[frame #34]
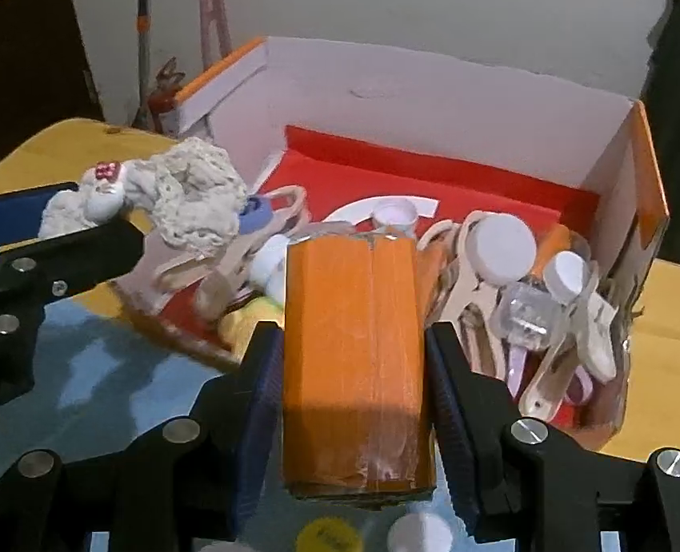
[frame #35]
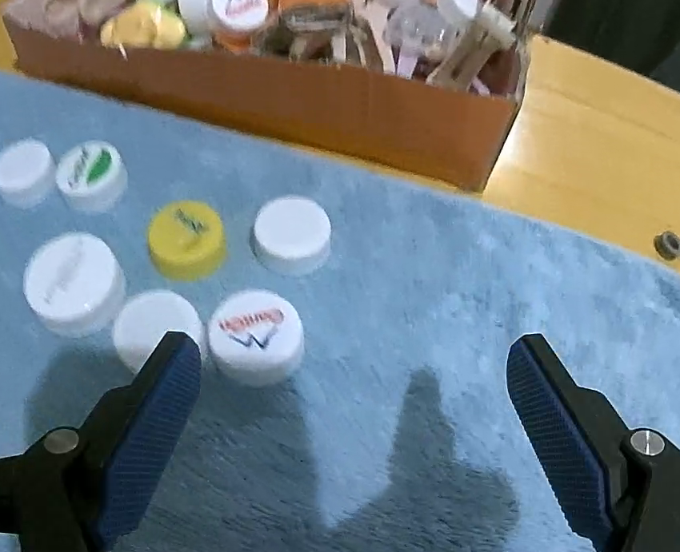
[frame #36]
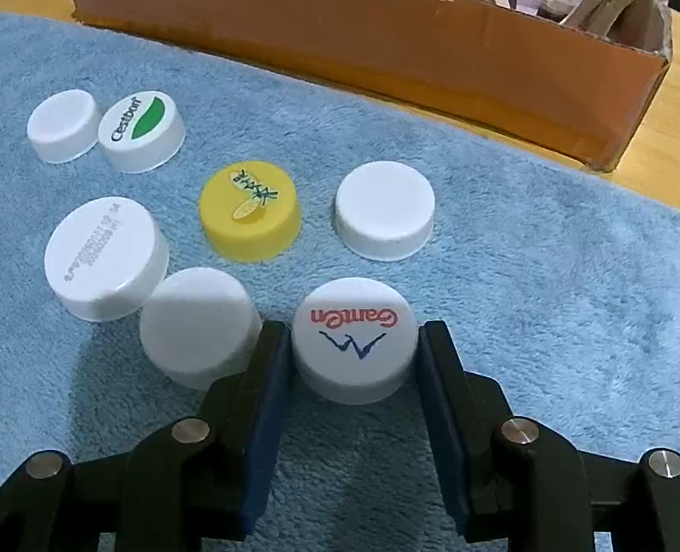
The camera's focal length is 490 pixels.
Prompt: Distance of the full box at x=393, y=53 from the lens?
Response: 0.154 metres

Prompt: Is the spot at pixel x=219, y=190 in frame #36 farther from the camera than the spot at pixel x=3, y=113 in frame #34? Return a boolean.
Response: false

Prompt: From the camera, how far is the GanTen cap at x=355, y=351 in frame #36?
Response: 0.115 metres

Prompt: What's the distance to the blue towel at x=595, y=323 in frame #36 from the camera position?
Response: 0.129 metres

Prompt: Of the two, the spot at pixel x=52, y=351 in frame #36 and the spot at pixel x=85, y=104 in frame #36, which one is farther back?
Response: the spot at pixel x=85, y=104 in frame #36

